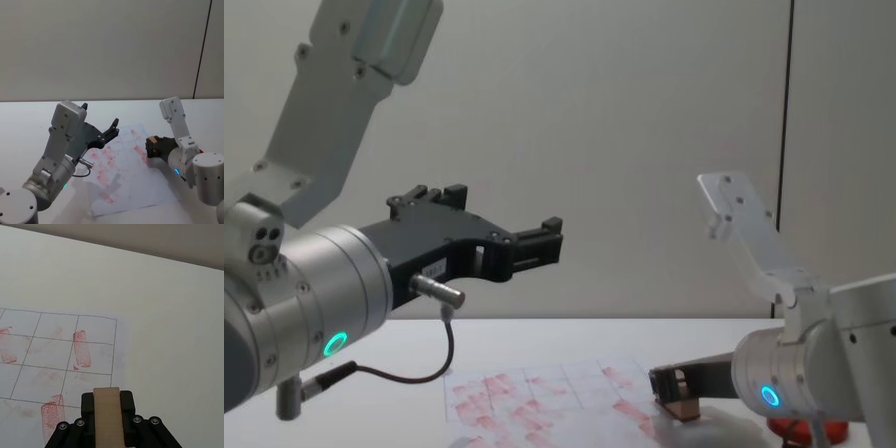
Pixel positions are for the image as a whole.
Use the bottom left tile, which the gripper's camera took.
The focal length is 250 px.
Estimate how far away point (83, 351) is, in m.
0.235
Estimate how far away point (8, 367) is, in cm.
22.3
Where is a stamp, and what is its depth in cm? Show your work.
Pixel: (109, 428)
Edges: (94, 420), (122, 418)
Apparent size = √((122 - 94)² + (420 - 418)²) = 28 px
Real size ≈ 1.8 cm
Depth = focal length · real size / apparent size = 250 · 1.8 / 28 = 16.1 cm
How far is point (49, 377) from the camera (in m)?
0.220
